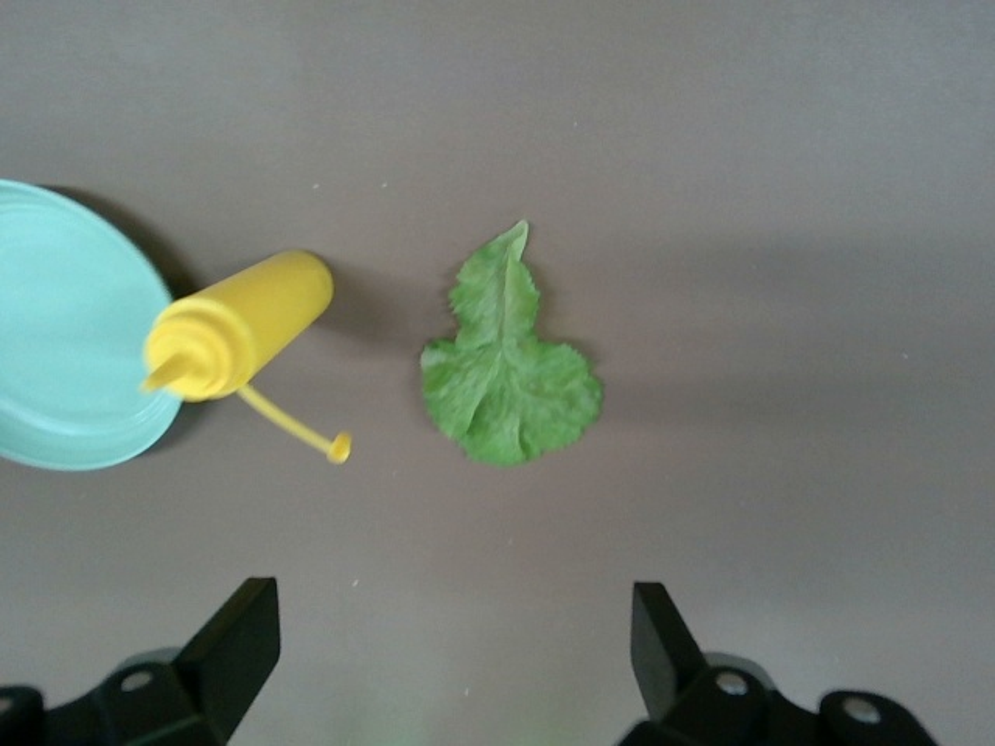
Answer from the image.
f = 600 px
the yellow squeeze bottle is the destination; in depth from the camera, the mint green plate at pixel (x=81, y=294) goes closer
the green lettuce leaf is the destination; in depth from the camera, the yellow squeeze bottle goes farther
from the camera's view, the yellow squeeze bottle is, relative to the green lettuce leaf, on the left.
